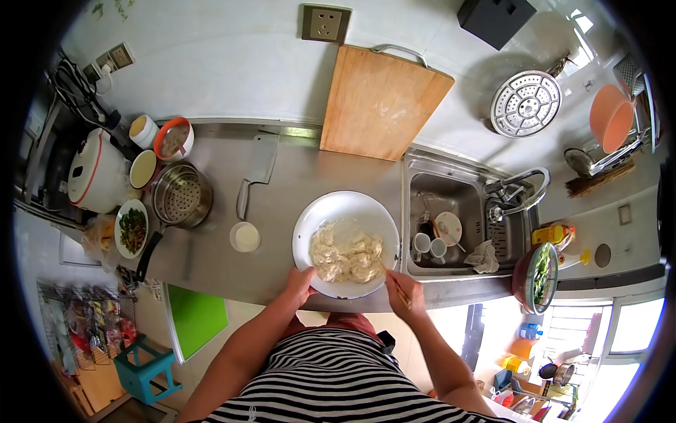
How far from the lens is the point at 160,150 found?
489 millimetres

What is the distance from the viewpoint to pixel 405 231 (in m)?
0.653

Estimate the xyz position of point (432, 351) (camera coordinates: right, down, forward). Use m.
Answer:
(0.176, 0.277, 0.342)

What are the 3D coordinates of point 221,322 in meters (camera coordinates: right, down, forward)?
(-0.686, 0.612, 0.952)

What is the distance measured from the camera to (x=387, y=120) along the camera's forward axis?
1.704 feet

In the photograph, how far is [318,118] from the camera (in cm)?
57.4

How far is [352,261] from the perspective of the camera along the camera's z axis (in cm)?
56.2

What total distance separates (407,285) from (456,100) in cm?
46.9

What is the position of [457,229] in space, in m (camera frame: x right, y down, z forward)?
(0.497, 0.073, 0.865)

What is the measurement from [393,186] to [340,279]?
0.401 m

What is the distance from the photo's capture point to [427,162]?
28.48 inches

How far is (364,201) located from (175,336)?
0.804 metres

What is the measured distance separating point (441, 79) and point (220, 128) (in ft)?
2.511

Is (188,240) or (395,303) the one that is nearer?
(395,303)

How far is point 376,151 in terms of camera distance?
65.7 cm

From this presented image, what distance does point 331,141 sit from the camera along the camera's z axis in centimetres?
61.3

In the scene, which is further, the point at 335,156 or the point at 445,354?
the point at 335,156

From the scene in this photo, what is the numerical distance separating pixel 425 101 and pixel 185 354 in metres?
1.319

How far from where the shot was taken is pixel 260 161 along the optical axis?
1.971ft

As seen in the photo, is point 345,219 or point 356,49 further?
point 345,219

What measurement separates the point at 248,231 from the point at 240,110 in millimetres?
361
